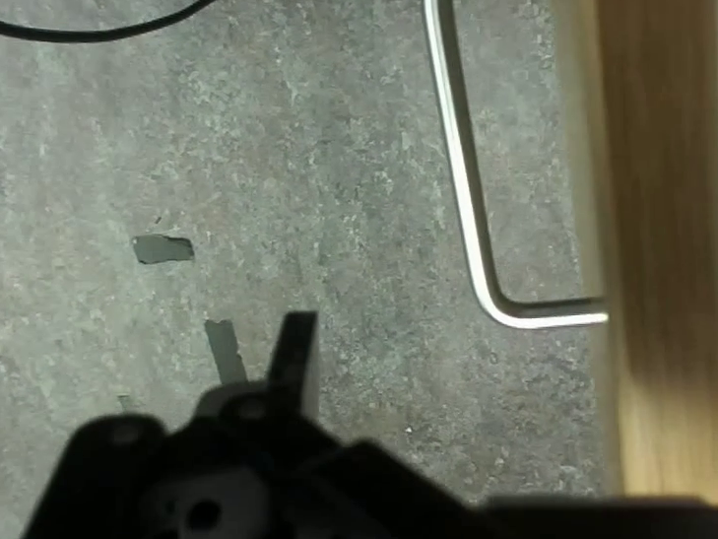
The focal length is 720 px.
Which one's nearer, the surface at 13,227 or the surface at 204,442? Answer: The surface at 204,442.
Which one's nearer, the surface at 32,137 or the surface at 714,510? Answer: The surface at 714,510.
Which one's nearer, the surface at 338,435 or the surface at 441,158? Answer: The surface at 441,158.
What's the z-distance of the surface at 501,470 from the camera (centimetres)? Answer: 113.8cm.
